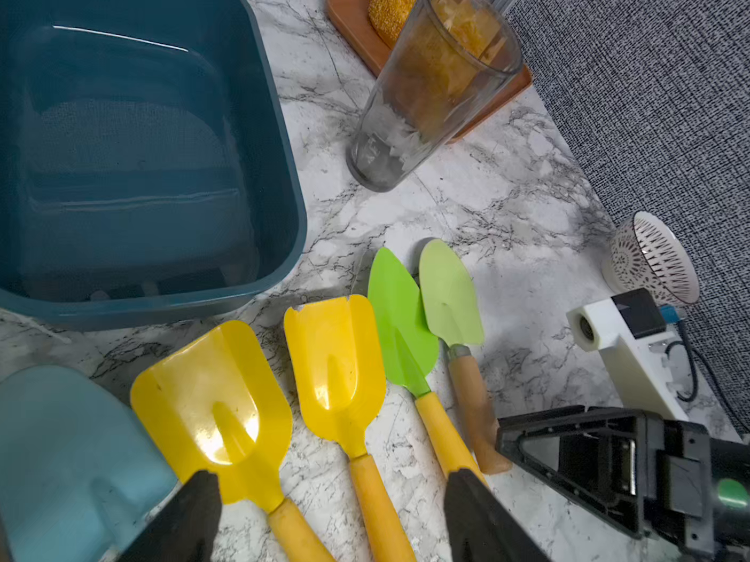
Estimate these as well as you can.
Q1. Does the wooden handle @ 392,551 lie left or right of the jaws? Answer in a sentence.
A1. The side of the gripper that the wooden handle @ 392,551 is on is the right.

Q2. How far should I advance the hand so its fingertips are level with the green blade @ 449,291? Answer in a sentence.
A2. To be level with the green blade @ 449,291, the gripper must still advance 8.4 in.

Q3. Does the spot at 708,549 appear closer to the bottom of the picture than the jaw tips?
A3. Yes.

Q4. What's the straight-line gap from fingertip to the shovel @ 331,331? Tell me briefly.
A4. The shovel @ 331,331 lies roughly 5.8 in from the fingertips.

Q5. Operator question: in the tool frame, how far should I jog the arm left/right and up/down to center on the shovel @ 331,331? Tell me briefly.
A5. Go 0.1 in to the right and 1.9 in down.

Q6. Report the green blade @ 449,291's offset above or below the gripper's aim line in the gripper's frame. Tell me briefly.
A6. Move 2.4 in down.

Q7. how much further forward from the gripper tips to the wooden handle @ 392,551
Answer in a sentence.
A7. Measured along the approach axis, the fingertips are short of the wooden handle @ 392,551 by 2.2 in.

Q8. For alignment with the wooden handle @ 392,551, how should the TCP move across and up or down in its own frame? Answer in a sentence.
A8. The gripper should go 1.5 in to the right and 5.2 in down.

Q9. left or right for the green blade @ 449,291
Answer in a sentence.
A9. Compared with the jaws, the green blade @ 449,291 is off to the right.

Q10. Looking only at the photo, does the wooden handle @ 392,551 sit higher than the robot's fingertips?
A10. No.

